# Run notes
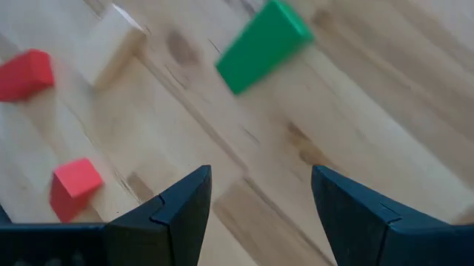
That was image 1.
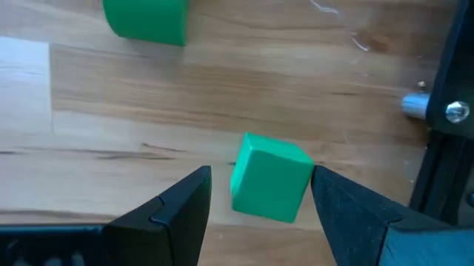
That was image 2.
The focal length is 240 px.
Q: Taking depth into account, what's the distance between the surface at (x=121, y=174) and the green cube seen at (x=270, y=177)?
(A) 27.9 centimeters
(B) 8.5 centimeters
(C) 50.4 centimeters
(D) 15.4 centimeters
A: B
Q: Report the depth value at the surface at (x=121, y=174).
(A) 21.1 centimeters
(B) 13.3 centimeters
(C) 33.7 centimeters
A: B
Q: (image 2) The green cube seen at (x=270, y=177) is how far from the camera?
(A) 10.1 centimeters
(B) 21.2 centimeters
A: A
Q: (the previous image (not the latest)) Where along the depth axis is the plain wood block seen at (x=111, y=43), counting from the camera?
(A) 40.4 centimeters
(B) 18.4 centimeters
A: B
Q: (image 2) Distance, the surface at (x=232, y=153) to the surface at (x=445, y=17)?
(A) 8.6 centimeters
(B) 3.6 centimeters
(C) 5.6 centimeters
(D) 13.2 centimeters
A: D
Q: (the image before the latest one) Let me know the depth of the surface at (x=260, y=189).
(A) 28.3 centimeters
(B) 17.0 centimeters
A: B
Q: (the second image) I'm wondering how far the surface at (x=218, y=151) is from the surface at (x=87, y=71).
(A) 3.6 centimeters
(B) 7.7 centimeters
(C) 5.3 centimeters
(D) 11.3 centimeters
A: B
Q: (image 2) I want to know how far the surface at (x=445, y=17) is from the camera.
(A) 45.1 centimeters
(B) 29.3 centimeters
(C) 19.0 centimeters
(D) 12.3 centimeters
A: D
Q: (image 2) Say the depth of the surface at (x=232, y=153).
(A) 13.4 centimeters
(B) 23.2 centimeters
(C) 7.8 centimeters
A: A
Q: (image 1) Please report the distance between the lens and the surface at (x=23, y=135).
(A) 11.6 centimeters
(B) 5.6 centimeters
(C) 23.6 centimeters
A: C
